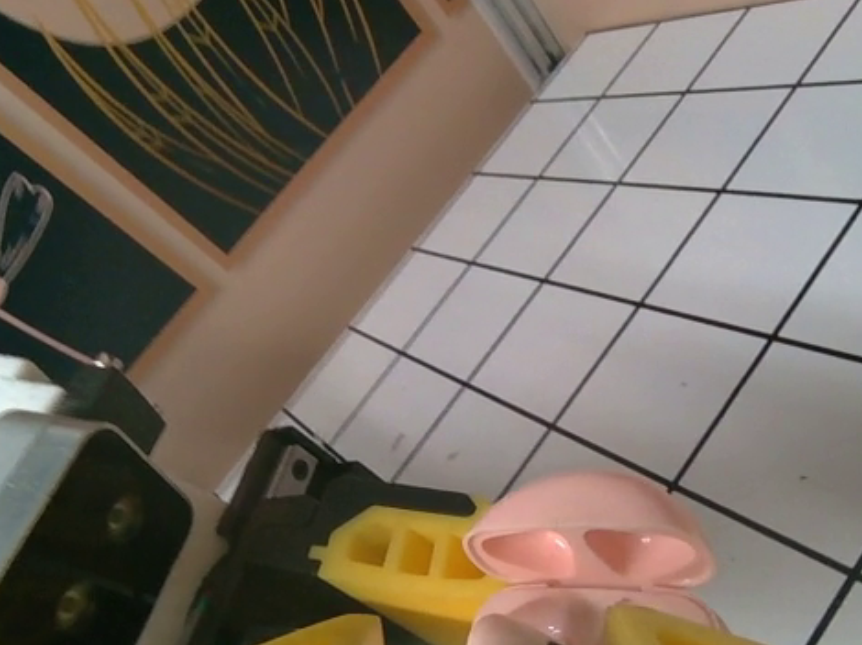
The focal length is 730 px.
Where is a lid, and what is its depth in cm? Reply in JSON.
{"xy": [591, 528], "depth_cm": 12.3}
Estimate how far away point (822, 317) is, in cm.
38.5
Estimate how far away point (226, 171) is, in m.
0.676
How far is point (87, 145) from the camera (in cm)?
60.9
